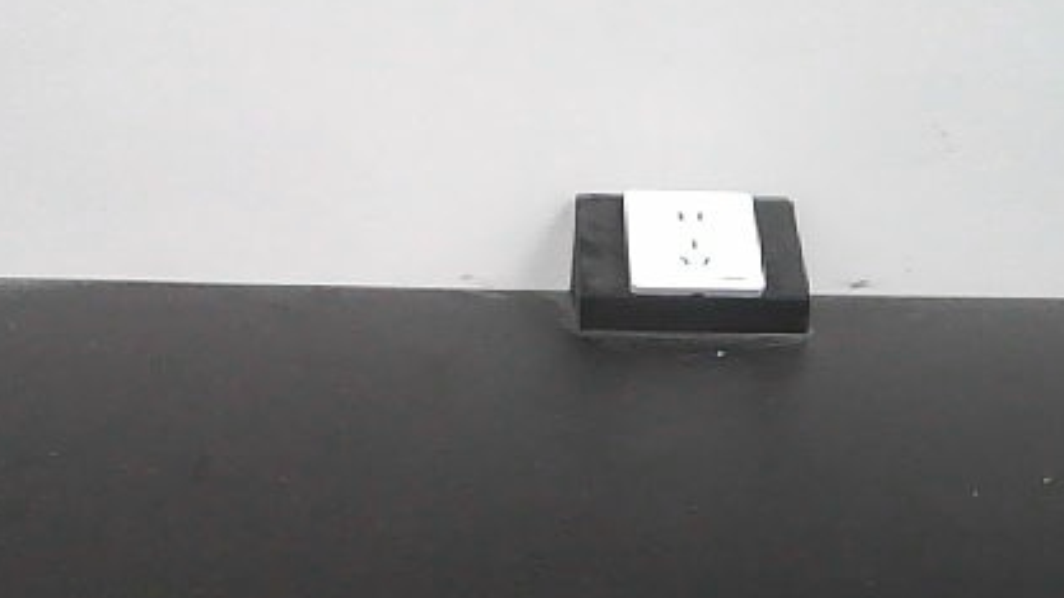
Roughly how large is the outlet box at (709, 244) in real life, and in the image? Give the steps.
Real size ≈ 8.5 cm
Opposite edges: (627, 244), (759, 244)
Apparent size = 759 - 627 = 132 px
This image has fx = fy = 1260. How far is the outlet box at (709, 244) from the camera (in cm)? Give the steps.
Depth = focal length · real size / apparent size = 1260 · 8.5 / 132 = 81.1 cm
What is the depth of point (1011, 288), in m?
0.879
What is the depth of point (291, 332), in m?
0.770
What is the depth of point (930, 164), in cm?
84.4
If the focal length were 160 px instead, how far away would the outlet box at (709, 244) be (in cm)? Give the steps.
Depth = focal length · real size / apparent size = 160 · 8.5 / 132 = 10.3 cm
